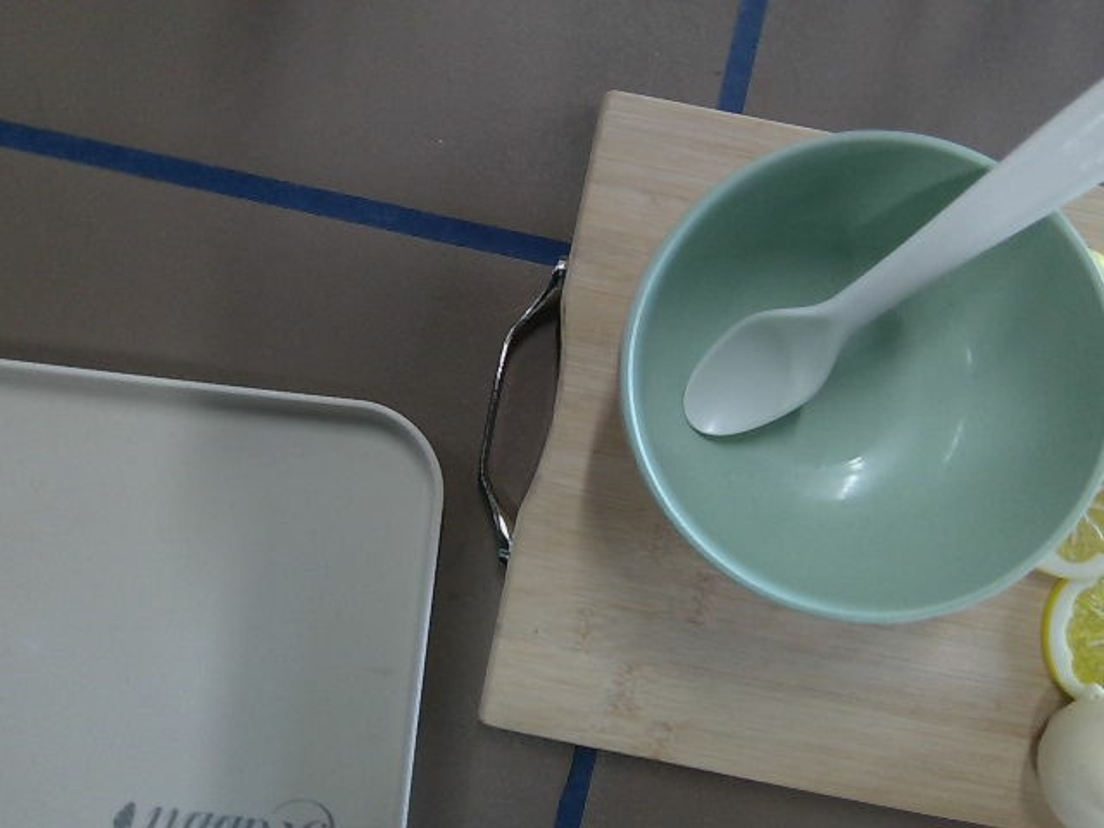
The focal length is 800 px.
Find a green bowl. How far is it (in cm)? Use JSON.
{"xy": [903, 499], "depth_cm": 25.7}
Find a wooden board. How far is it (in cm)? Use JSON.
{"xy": [630, 651], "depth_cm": 29.4}
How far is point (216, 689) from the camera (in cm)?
31.1
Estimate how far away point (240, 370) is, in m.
0.308
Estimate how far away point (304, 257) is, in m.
0.307
